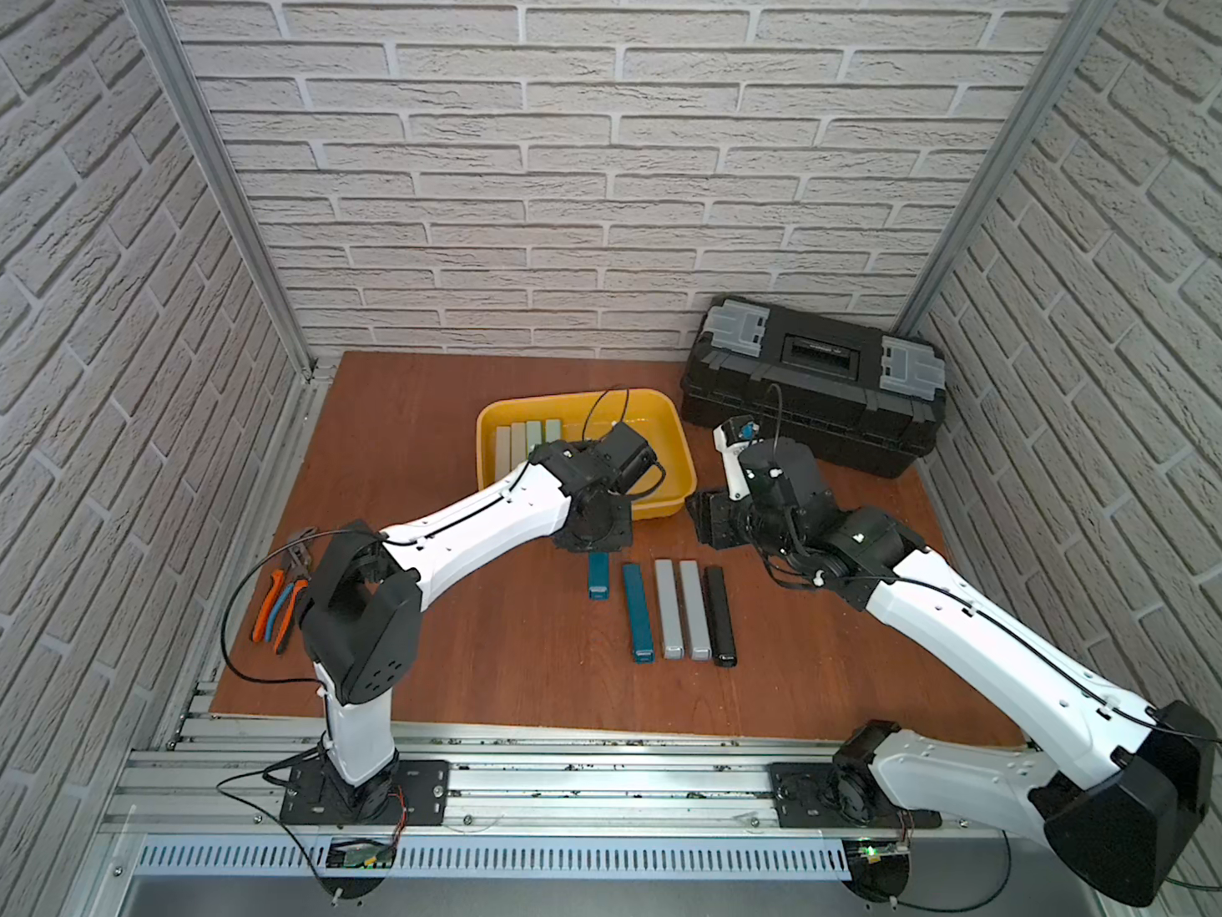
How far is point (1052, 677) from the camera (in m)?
0.436
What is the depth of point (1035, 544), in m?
0.865
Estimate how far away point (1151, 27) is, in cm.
69.8
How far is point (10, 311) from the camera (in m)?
0.591
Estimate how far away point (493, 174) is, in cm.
96.6
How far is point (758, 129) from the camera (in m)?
0.905
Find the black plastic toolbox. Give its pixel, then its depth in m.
(850, 395), 0.964 m
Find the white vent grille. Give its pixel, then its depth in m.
(797, 859), 0.719 m
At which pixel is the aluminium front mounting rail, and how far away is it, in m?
(218, 783), 0.658 m
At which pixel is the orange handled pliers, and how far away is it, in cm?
(278, 578), 91.9 cm
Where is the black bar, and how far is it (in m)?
(724, 649), 0.858 m
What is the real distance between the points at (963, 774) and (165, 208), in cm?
113.3
